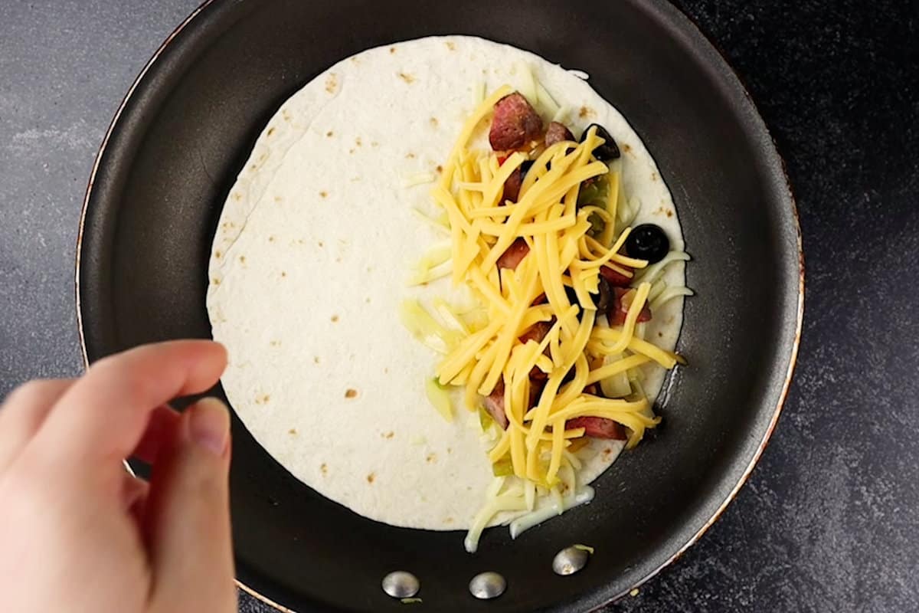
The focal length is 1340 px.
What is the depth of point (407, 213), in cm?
56.7
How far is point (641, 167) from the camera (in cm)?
57.3
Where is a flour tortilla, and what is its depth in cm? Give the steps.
Pixel: (358, 267)
Opposite edges: (325, 496), (431, 40)
Span in pixels = sqrt((431 - 325)**2 + (496 - 40)**2) = 468 px
Actual span ~ 19.8 cm
Depth = focal length * actual span / span in pixels = 1340 * 19.8 / 468 = 56.7 cm
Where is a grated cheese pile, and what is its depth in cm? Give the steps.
Pixel: (515, 312)
Opposite edges: (508, 87), (552, 514)
Span in pixels = sqrt((552 - 508)**2 + (514 - 87)**2) = 429 px
Actual span ~ 17.4 cm
Depth = focal length * actual span / span in pixels = 1340 * 17.4 / 429 = 54.3 cm
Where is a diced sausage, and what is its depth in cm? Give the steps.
Pixel: (514, 123)
Opposite edges: (500, 150), (525, 98)
Span in pixels = sqrt((525 - 500)**2 + (150 - 98)**2) = 58 px
Actual span ~ 2.4 cm
Depth = focal length * actual span / span in pixels = 1340 * 2.4 / 58 = 55.4 cm
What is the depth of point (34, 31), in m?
0.60
